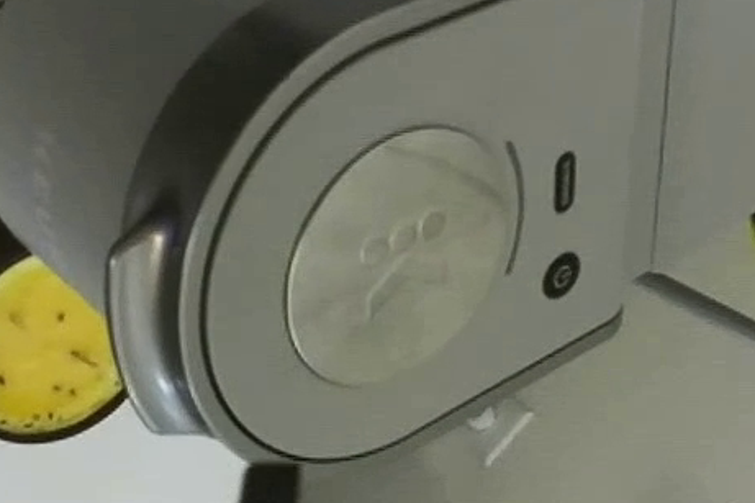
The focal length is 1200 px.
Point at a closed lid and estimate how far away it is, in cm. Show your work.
Pixel: (405, 236)
Opposite edges: (327, 379), (471, 139)
Span in the image = sqrt((471 - 327)^2 + (379 - 139)^2) = 280 px
True span: about 6.2 cm
Depth = focal length * true span / span in the image = 1200 * 6.2 / 280 = 26.6 cm
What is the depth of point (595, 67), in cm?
28.8
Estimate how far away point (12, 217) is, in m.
0.273
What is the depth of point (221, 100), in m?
0.225
